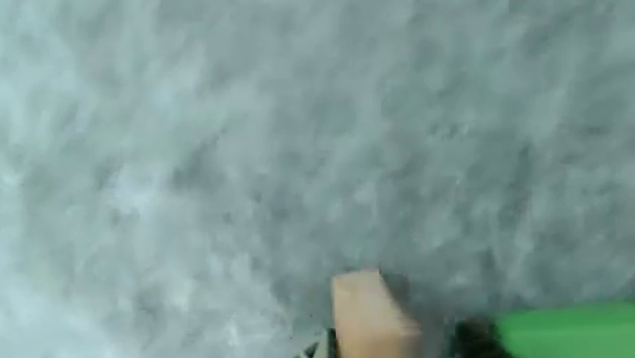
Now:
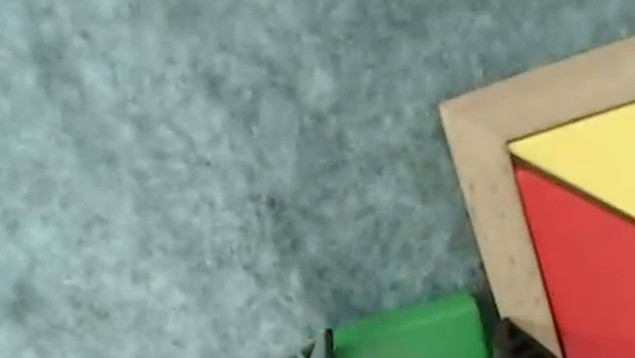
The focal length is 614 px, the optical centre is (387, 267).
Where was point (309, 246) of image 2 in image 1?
[531, 212]
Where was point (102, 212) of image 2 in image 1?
[329, 109]
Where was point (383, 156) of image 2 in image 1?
out of view
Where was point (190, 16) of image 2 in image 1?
out of view
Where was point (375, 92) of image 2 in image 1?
out of view
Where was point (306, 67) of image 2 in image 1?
[617, 19]
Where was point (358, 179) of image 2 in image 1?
[613, 156]
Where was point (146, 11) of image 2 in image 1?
out of view
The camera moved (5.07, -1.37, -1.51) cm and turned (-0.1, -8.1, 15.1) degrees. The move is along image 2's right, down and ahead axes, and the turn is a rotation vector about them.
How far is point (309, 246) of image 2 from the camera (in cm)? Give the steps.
In image 1: (531, 212)
Lens distortion: small
Without the rotation = (531, 212) rotated by (0.1, 8.1, -15.1) degrees = (605, 160)
Disparity in x = 605 − 309 = 296 px
Pixels from centre = 605 − 387 = 218 px
Depth = (focal length × move right − pixels from centre × move ahead) ÷ disparity = (614 × 5.07 − 218 × (-1.51)) ÷ 296 = (3112.98 − (-329.18)) ÷ 296 = 3442.16 ÷ 296 = 11.6 cm
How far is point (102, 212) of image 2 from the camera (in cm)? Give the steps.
In image 1: (329, 109)
Lens distortion: small
Without the rotation = (329, 109) rotated by (0.1, 8.1, -15.1) degrees = (376, 118)
Disparity in x = 376 − 102 = 274 px
Pixels from centre = 376 − 387 = -11 px
Depth = (focal length × move right − pixels from centre × move ahead) ÷ disparity = (614 × 5.07 − (-11) × (-1.51)) ÷ 274 = (3112.98 − 16.61) ÷ 274 = 3096.37 ÷ 274 = 11.3 cm
